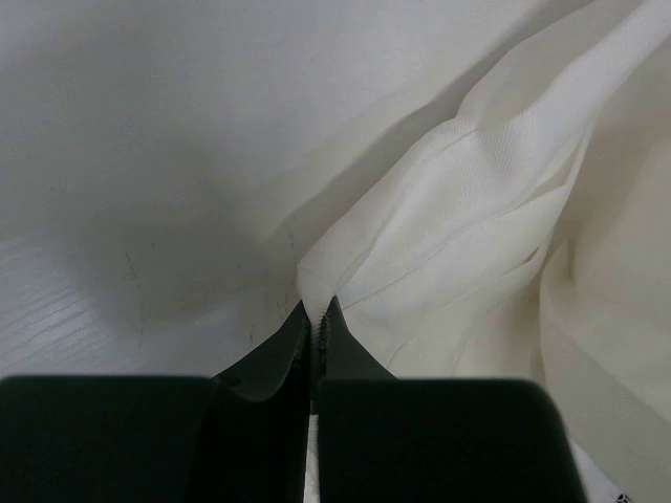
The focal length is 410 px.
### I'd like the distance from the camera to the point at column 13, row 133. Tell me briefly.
I'd say 9.7 cm.

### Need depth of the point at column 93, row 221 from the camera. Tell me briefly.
The point at column 93, row 221 sits about 11.4 cm away.

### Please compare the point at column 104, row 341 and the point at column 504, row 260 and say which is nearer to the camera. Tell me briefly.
Pretty sure it's the point at column 104, row 341.

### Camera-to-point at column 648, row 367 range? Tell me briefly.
Maybe 16.6 cm.

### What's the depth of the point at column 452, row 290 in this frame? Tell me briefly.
18.3 cm from the camera.

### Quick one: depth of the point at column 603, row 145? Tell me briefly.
That's 19.2 cm.

